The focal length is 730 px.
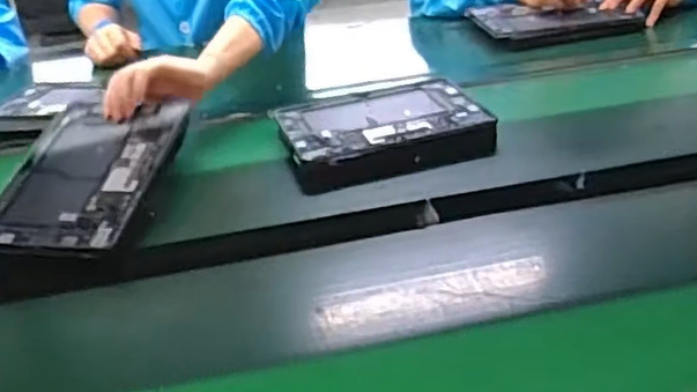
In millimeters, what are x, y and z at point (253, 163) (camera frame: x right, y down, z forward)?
(-121, -41, 934)

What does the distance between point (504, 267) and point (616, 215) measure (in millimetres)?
155

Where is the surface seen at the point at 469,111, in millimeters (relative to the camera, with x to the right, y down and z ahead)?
(154, -107, 934)

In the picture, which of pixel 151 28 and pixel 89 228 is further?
pixel 151 28

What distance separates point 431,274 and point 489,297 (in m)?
0.072

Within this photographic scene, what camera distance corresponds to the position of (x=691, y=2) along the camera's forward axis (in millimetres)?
1296

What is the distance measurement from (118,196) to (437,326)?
0.378 m

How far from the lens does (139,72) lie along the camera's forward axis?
0.890 metres

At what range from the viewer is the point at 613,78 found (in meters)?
1.135

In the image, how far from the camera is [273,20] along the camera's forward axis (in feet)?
3.355

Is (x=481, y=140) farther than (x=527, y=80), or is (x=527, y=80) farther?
(x=527, y=80)

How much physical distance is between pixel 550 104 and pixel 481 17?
0.814 feet

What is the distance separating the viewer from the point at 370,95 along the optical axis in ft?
3.336

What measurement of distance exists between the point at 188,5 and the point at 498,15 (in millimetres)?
541

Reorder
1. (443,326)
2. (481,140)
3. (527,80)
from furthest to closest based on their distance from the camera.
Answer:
1. (527,80)
2. (481,140)
3. (443,326)

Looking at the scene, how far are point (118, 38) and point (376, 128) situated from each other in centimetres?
55.5

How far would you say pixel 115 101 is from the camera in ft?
2.918

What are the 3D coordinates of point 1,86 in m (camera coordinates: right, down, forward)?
(-0.615, -0.194, 1.303)

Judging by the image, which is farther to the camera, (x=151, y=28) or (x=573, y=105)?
(x=151, y=28)

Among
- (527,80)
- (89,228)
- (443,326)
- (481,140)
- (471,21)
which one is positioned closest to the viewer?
(443,326)

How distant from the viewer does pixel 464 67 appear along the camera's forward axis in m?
1.304

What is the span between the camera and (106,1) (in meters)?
1.430

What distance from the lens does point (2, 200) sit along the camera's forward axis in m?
0.819
